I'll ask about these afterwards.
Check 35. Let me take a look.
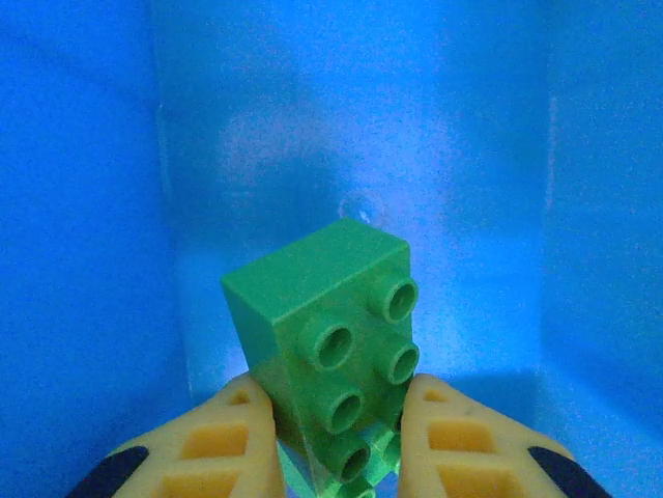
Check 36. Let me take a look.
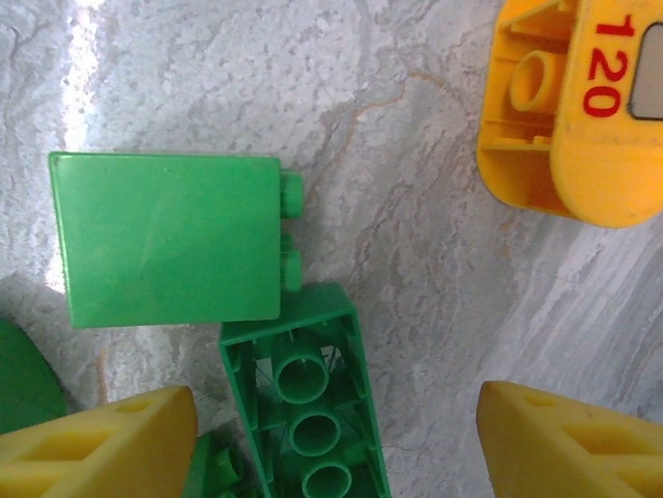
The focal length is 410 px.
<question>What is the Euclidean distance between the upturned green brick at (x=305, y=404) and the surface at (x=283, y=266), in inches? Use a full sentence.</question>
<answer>The upturned green brick at (x=305, y=404) and the surface at (x=283, y=266) are 1.6 inches apart.</answer>
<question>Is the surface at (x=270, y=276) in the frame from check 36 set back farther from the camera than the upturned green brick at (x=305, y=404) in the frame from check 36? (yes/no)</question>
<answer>no</answer>
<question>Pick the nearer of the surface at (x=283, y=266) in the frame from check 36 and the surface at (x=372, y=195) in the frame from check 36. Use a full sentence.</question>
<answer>Comparing the surface at (x=283, y=266) in the frame from check 36 and the surface at (x=372, y=195) in the frame from check 36, the smaller distance from the camera belongs to the surface at (x=283, y=266) in the frame from check 36.</answer>
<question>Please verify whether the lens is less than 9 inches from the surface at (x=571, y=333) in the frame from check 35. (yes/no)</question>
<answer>yes</answer>
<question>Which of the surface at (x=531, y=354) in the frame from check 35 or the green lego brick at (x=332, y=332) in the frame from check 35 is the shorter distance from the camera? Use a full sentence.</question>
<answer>Comparing the surface at (x=531, y=354) in the frame from check 35 and the green lego brick at (x=332, y=332) in the frame from check 35, the smaller distance from the camera belongs to the green lego brick at (x=332, y=332) in the frame from check 35.</answer>
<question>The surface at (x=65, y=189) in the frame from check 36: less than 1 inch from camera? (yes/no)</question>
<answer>no</answer>
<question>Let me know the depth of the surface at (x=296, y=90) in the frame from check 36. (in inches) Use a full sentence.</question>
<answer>The surface at (x=296, y=90) in the frame from check 36 sits 3.9 inches from the camera.</answer>
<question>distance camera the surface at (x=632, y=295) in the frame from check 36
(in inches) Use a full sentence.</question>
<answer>The surface at (x=632, y=295) in the frame from check 36 sits 5.4 inches from the camera.</answer>
